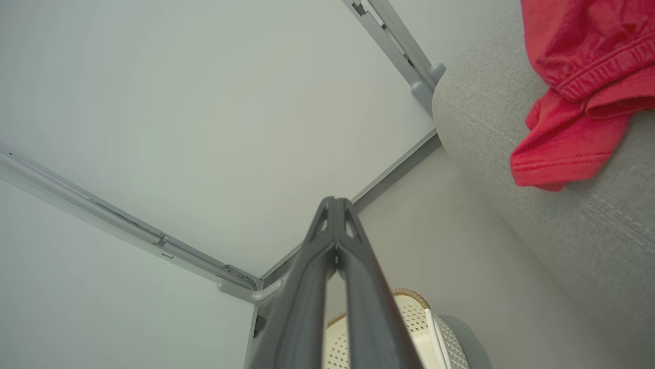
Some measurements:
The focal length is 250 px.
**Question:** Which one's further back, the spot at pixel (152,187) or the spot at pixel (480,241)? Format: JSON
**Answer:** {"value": "spot at pixel (152,187)"}

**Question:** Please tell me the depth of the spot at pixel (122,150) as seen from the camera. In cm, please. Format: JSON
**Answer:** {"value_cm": 76.5}

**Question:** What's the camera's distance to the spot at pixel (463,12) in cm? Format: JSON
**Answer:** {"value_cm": 62.1}

